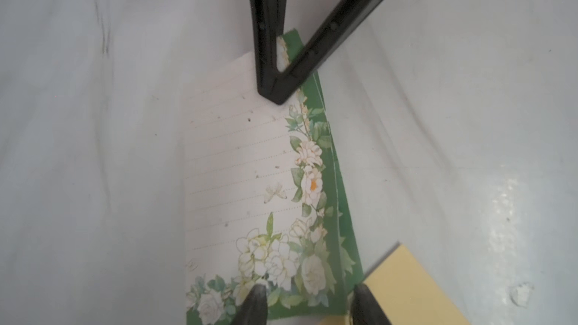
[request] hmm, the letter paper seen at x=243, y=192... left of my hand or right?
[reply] From what I can see, left.
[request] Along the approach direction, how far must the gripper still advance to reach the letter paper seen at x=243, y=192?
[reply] 4.8 cm from the fingertips.
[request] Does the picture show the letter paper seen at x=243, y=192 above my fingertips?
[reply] Yes.
